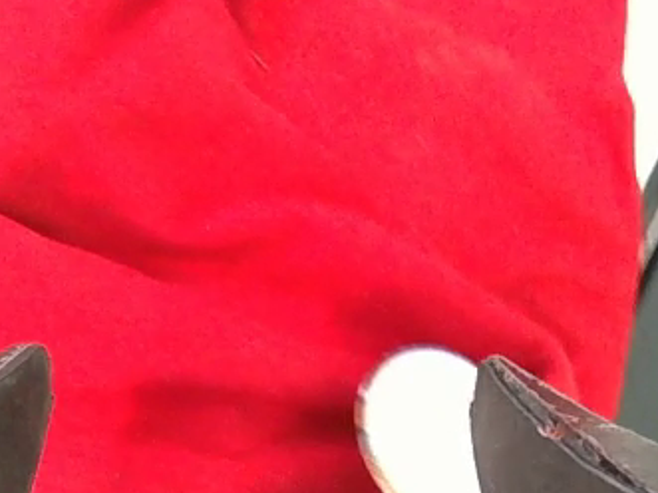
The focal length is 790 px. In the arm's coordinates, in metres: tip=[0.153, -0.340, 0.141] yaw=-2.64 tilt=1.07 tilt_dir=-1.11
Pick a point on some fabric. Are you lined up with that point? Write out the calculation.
Fabric: pixel (227, 102)
Spot straight below the gripper: (243, 392)
Error right in the picture ≈ -0.007 m
Error up in the picture ≈ 0.099 m
Picture right, in the arm's axes = (cos(yaw), sin(yaw)) = (cos(-2.64), sin(-2.64)) = (-0.877, -0.481)
Picture up, in the arm's axes = (-sin(yaw), cos(yaw)) = (0.481, -0.877)
Move = error right × picture right + error up × picture up = -0.007 × (-0.877, -0.481) + 0.099 × (0.481, -0.877) = (0.054, -0.083) m
Goal = tip + move = (0.153, -0.340) + (0.054, -0.083) = (0.207, -0.423) m
Length of the move = √(0.054² + (-0.083)²) = 0.099 m
Lined up (within 0.02 m)? 0.099 ≥ 0.02, so no
